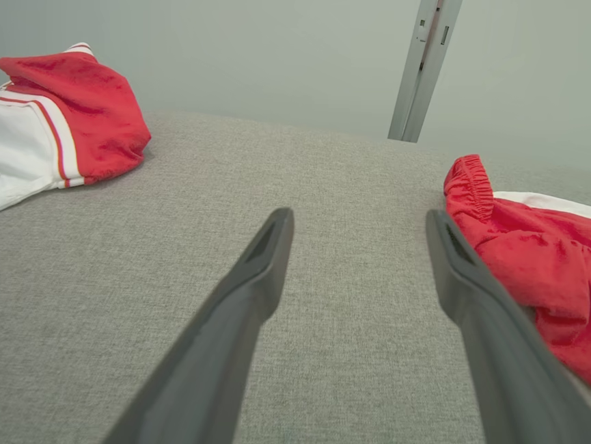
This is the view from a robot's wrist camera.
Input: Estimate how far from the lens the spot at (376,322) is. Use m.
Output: 0.212 m.
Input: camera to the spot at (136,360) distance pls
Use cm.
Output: 19.3 cm.
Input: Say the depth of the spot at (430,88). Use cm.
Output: 67.9 cm.
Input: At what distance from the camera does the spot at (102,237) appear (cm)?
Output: 25.9 cm.
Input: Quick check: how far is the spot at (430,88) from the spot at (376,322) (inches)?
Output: 25.1 in.
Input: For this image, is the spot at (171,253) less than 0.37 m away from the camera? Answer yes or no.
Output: Yes.
